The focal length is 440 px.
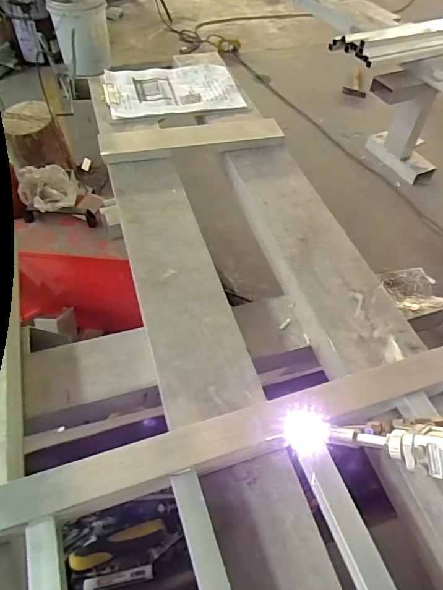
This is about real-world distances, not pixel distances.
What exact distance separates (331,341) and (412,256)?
1.146m

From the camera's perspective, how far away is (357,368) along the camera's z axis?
558mm

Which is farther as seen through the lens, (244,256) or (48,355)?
(244,256)

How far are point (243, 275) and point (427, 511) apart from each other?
113.5cm

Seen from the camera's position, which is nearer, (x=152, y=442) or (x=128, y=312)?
(x=152, y=442)

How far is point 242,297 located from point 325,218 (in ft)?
2.398

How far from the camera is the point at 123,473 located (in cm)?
42.7

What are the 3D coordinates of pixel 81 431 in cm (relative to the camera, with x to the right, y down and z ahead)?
(-20.3, 19.8, 63.3)

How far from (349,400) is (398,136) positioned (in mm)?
1841

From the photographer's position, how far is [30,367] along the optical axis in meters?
0.599

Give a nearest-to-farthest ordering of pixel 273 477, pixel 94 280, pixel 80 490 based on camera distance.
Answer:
pixel 80 490 < pixel 273 477 < pixel 94 280

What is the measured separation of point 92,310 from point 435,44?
5.268 ft

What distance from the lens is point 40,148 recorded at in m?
1.686

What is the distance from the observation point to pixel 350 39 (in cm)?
159.7

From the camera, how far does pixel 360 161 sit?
208.6 centimetres

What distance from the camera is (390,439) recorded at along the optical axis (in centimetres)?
38.6

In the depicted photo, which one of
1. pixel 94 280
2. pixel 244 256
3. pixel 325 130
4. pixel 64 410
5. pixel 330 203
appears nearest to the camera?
pixel 64 410

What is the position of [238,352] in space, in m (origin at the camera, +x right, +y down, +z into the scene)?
(0.022, 0.074, 0.559)

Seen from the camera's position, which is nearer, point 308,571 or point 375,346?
point 308,571

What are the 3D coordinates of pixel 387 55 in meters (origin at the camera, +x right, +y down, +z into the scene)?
(0.609, -0.879, 1.600)

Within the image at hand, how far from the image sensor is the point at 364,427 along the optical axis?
435 millimetres

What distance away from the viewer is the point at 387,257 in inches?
61.19

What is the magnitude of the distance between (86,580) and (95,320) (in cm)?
91.0
